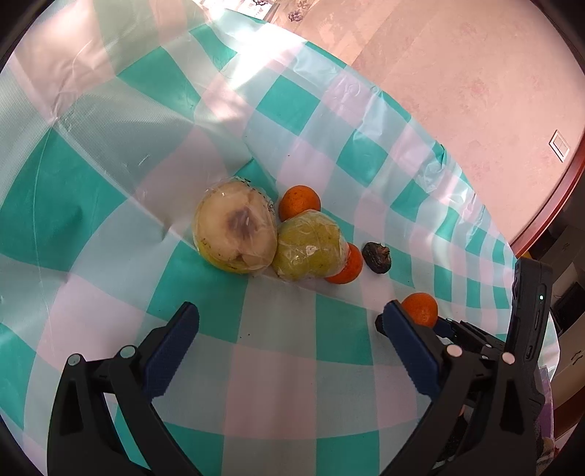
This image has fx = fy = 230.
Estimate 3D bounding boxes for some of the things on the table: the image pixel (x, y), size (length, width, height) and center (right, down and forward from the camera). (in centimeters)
1. plastic-wrapped green pomelo: [234, 226], [5.6, 5.1, 4.3], [-3.8, -0.3, 14.6] cm

